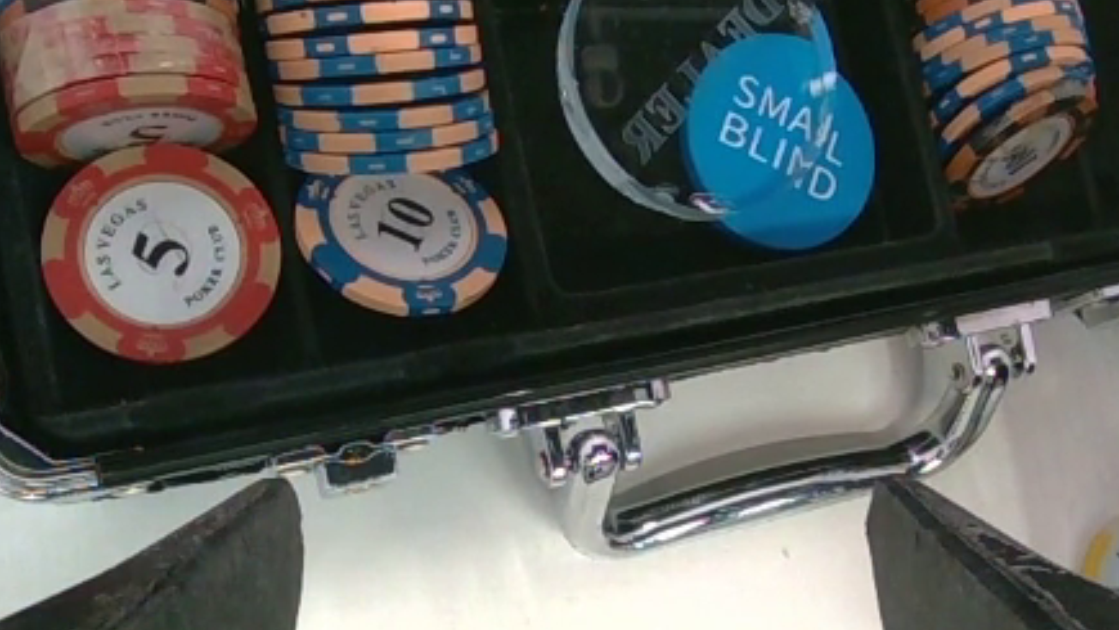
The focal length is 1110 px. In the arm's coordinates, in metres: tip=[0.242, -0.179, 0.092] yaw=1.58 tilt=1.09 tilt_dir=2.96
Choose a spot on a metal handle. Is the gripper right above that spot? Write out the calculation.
Metal handle: pixel (762, 484)
Spot straight below the gripper: (445, 529)
Error right in the picture ≈ 0.068 m
Error up in the picture ≈ 0.010 m
Picture right, in the arm's axes = (cos(yaw), sin(yaw)) = (cos(1.58), sin(1.58)) = (-0.009, 1.000)
Picture up, in the arm's axes = (-sin(yaw), cos(yaw)) = (-1.000, -0.009)
Move = error right · picture right + error up · picture up = 0.068 · (-0.009, 1.000) + 0.010 · (-1.000, -0.009) = (-0.011, 0.068) m
Goal = tip + move = (0.242, -0.179) + (-0.011, 0.068) = (0.231, -0.111) m
Length of the move = √((-0.011)² + 0.068²) = 0.069 m
Lined up (within 0.02 m)? 0.069 ≥ 0.02, so no
